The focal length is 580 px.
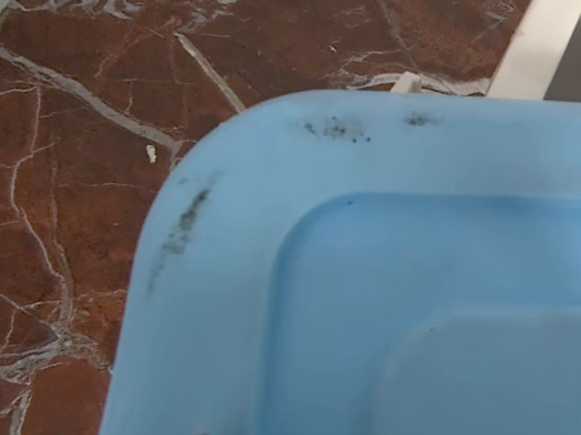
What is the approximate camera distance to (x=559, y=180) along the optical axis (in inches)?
4.11

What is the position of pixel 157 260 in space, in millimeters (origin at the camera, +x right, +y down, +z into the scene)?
(-19, 6, 104)

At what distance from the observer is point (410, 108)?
112mm

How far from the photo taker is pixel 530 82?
13.5cm

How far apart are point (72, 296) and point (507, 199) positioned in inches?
9.55

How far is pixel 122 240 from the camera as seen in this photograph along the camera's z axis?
1.018ft

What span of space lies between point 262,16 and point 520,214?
0.841ft

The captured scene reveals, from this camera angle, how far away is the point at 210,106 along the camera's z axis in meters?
0.32

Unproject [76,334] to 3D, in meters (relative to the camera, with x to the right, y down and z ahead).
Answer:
(-0.088, 0.046, 0.302)

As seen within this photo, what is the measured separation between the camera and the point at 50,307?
30.5cm

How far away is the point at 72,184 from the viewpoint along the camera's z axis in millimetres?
317

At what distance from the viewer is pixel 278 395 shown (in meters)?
0.11

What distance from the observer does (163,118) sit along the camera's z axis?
32.2cm

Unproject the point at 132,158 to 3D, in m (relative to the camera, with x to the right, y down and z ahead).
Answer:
(-0.072, -0.029, 0.318)
